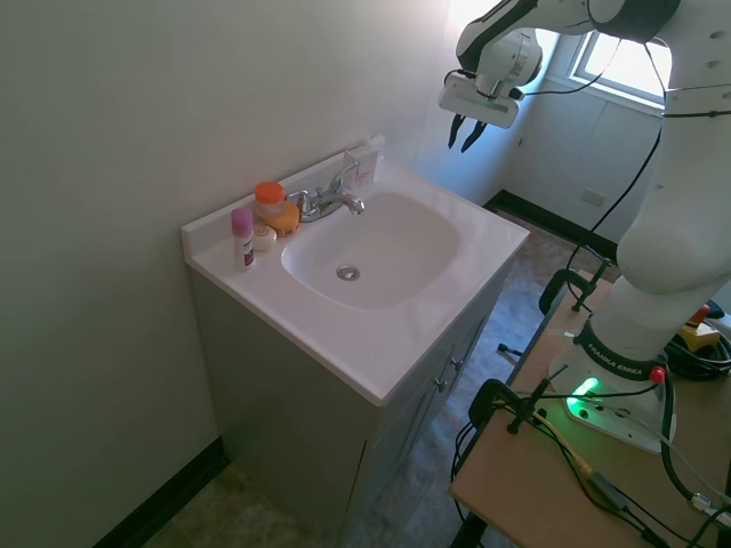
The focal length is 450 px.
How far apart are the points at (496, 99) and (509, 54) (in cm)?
18.2
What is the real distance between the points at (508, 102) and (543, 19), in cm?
33.1
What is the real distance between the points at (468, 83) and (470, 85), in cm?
0.5
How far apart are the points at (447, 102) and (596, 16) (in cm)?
42.4
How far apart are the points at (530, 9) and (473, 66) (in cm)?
17.9
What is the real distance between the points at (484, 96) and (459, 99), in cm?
5.9
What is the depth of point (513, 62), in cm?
90.7
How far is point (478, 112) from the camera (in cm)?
110.4
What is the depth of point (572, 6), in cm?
69.9
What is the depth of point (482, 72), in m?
0.930
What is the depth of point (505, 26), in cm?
79.9
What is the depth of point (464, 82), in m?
1.060
